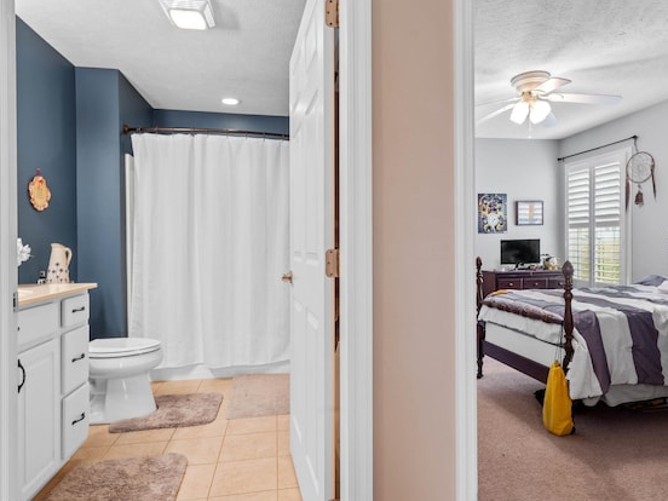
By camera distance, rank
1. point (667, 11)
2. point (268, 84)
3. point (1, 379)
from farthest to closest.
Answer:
point (268, 84) > point (667, 11) > point (1, 379)

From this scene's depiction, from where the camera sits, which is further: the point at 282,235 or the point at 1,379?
the point at 282,235

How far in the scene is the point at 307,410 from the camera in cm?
172

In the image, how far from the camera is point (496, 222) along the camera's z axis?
5.63m

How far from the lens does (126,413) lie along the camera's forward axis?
9.09ft

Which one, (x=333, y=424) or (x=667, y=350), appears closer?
(x=333, y=424)

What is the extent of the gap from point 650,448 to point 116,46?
404cm

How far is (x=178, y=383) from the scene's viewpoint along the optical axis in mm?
3543

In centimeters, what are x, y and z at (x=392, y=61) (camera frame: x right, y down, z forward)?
(18, -56, 127)

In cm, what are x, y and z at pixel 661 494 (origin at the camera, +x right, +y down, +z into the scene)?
(147, 110, 186)

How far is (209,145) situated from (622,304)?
3.29 meters

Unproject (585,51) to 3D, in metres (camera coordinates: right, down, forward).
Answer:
(1.85, -1.46, 3.07)

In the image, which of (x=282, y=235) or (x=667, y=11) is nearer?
(x=667, y=11)

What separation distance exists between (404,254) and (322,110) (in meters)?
0.56

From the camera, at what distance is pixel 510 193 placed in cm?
569

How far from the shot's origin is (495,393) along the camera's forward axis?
3.17m

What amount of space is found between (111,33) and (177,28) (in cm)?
42

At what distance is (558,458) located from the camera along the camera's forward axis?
7.23 feet

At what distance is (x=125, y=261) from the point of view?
3.46 m

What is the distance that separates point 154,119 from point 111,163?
3.63ft

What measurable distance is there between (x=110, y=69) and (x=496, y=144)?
14.9 feet

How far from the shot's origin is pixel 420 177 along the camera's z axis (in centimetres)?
128

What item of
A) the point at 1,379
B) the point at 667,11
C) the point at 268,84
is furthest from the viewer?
the point at 268,84
